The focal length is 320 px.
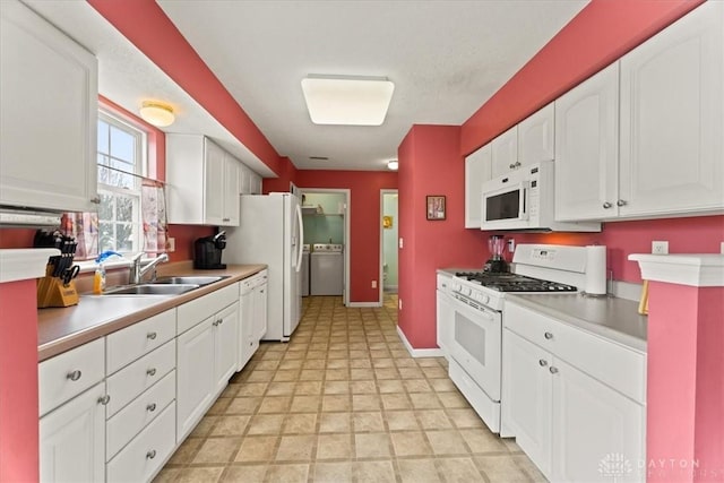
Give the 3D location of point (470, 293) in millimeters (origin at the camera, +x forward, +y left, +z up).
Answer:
(2330, -776, -374)

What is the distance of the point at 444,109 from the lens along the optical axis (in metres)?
2.94

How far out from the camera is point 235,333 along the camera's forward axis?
2.66 metres

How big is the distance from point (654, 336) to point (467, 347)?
4.81 ft

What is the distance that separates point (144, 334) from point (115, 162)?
1.56 m

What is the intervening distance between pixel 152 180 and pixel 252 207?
3.94ft

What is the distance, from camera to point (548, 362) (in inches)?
59.7

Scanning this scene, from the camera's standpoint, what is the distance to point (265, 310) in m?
3.55

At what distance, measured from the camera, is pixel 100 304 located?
1.55 metres

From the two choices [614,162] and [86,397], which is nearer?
[86,397]

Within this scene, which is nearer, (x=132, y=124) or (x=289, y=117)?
(x=132, y=124)

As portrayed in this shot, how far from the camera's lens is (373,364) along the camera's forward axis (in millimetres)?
3094

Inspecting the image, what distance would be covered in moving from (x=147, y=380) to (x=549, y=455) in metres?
1.88

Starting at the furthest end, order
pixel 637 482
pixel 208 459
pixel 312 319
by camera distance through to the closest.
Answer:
pixel 312 319, pixel 208 459, pixel 637 482

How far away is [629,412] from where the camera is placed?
109 cm

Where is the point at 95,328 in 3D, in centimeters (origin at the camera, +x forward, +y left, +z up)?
(116, 95, -31)

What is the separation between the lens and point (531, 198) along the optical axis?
2080mm

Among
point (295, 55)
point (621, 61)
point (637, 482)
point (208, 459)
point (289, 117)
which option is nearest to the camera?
point (637, 482)

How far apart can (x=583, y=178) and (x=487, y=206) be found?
3.43 feet

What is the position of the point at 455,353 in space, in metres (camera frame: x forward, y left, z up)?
(2.60, -0.75, -0.90)

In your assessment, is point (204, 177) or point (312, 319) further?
point (312, 319)

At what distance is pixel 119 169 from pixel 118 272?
76cm

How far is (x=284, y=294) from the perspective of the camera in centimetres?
374
